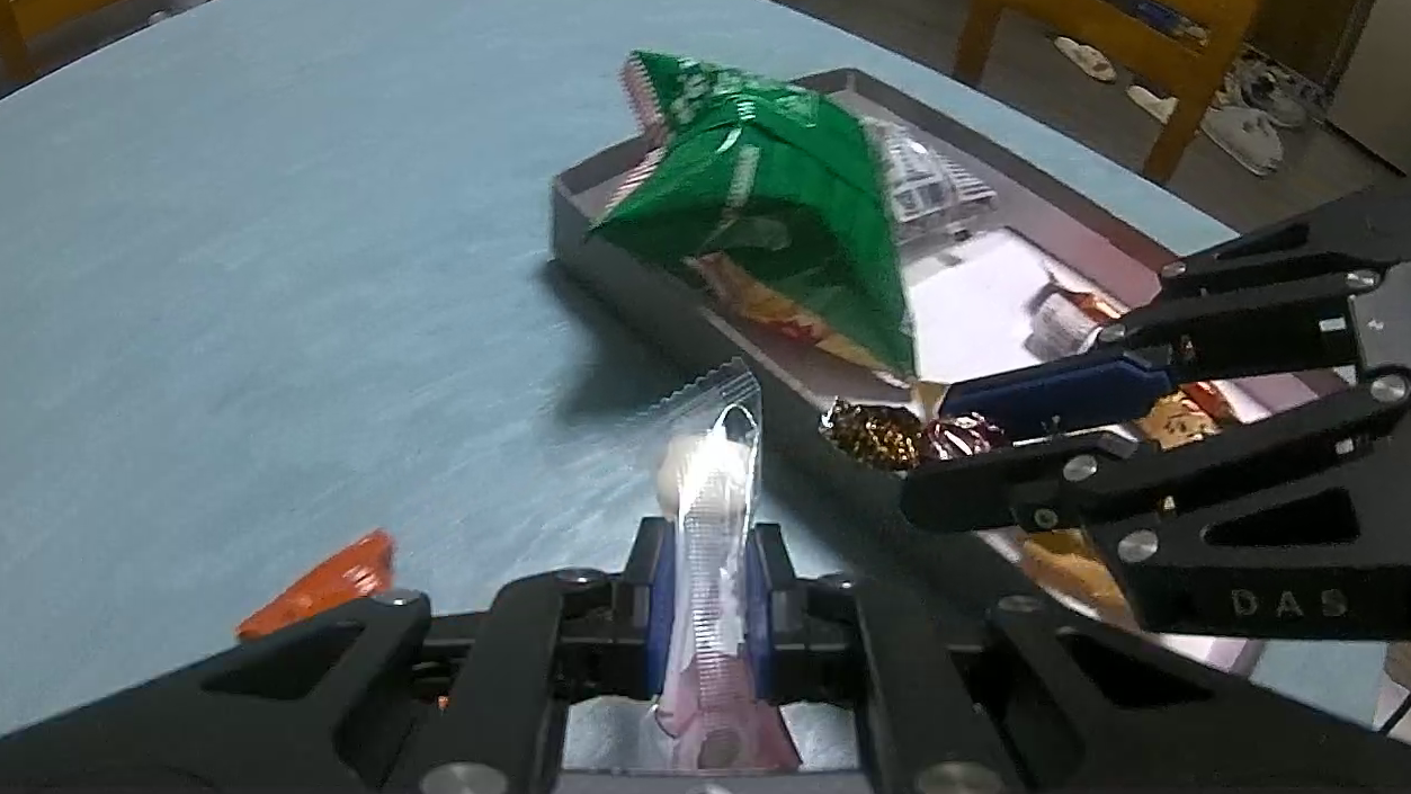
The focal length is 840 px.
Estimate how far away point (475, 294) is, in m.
0.327
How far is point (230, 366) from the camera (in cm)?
28.5
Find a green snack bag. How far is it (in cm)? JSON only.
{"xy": [757, 186], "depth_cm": 26.1}
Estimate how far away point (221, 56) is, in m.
0.460
